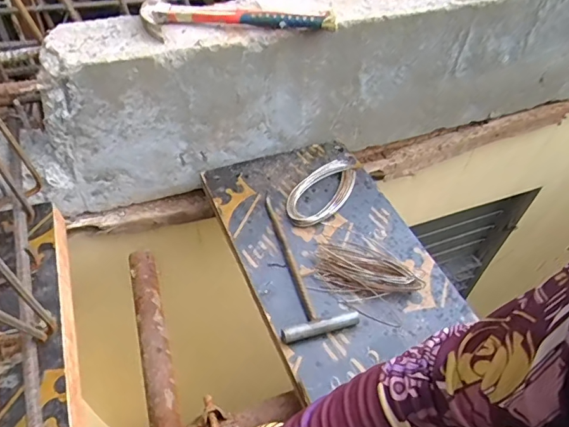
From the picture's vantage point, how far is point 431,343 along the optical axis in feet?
1.21

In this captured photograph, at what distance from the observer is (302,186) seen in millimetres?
821

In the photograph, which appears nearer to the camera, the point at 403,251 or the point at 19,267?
the point at 19,267

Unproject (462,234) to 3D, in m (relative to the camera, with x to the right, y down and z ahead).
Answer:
(0.664, 0.077, 1.669)

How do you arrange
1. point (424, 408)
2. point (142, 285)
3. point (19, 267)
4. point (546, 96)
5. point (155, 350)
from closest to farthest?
point (424, 408)
point (19, 267)
point (155, 350)
point (142, 285)
point (546, 96)

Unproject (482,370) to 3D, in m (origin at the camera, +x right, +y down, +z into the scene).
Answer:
(0.132, 0.105, 0.296)

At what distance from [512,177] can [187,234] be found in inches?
40.28

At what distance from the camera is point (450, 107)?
105.3cm

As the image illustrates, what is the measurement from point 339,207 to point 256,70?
0.924 feet

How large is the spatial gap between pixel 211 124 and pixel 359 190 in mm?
300

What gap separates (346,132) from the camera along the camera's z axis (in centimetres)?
96.2

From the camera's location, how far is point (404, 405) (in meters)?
0.36

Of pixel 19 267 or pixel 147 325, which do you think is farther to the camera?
pixel 147 325

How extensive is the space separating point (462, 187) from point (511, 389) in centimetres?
115.1

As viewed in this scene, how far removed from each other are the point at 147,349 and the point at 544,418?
0.61m

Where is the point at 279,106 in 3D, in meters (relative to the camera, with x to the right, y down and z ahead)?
(-0.009, -0.202, 0.858)

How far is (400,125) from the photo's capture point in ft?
3.38

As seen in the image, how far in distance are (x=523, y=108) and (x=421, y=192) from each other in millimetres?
337

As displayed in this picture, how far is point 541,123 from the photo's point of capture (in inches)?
46.98

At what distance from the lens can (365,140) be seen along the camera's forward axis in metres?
1.02

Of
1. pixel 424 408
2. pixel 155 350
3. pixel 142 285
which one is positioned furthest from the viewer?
pixel 142 285

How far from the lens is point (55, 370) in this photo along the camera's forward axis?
59.6 centimetres
